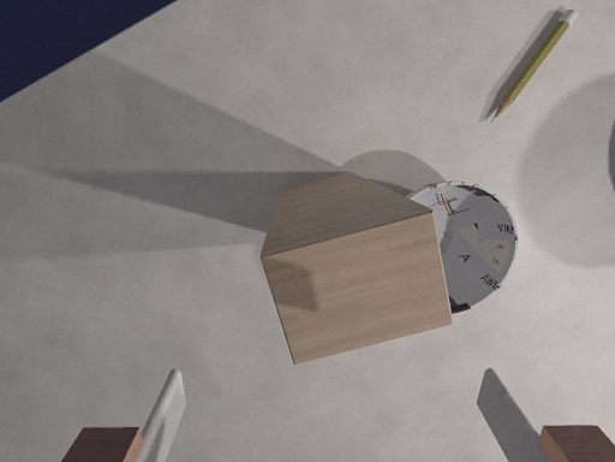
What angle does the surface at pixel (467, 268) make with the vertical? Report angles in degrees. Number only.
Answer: 38
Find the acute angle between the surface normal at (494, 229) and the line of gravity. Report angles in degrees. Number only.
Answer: 67
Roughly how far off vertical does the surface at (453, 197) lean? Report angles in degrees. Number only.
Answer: 42
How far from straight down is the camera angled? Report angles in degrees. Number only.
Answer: 14
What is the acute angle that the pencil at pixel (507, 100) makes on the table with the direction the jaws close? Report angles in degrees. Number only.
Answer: 57
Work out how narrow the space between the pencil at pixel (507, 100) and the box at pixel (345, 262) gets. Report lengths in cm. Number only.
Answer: 14
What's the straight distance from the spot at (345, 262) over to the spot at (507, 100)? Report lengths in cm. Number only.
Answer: 27
